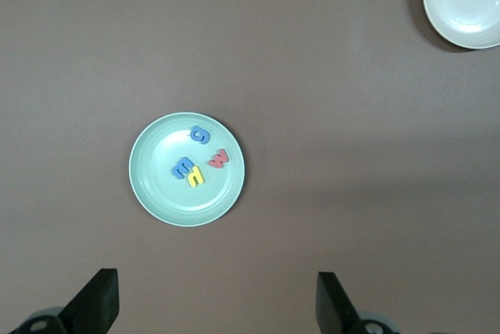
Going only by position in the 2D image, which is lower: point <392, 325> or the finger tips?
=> point <392, 325>
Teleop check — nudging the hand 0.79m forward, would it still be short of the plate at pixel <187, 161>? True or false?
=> false
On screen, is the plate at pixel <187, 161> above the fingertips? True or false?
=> true
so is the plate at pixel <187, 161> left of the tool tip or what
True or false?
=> true
